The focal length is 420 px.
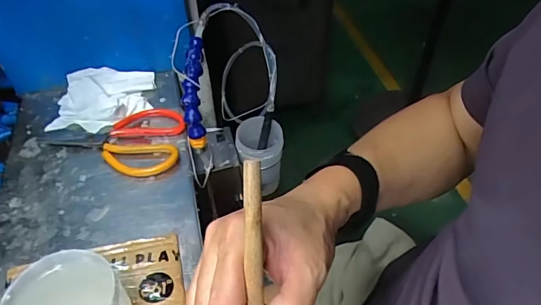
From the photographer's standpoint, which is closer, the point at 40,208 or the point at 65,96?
the point at 40,208

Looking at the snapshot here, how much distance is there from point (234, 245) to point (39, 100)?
589 mm

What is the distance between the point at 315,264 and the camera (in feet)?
0.850

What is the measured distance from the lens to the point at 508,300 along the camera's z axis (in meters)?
0.226

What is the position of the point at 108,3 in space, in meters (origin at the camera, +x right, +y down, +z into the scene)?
(-0.239, -0.220, 0.622)

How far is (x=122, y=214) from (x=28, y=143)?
21.9 cm

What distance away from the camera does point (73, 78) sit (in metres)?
0.695

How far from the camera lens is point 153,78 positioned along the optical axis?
714 mm

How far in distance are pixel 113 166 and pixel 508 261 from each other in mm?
479

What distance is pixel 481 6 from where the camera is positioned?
4.770ft

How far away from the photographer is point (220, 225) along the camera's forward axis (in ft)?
0.855

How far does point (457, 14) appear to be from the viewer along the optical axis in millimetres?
1483

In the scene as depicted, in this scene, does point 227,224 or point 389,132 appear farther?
point 389,132

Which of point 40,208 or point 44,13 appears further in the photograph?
point 44,13

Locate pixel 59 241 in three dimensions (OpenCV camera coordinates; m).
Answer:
(-0.243, 0.102, 0.486)

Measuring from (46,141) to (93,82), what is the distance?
122 mm

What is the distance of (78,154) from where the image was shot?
1.934ft

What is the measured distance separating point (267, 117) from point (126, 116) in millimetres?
216

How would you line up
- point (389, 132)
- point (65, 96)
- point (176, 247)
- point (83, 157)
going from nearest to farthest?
point (389, 132) < point (176, 247) < point (83, 157) < point (65, 96)

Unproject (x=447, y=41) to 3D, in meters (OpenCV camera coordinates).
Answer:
(0.639, -0.400, 1.522)

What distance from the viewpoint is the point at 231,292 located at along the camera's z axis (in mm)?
231

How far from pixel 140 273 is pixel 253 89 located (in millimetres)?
1137

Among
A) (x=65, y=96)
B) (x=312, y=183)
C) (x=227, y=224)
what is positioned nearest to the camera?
(x=227, y=224)
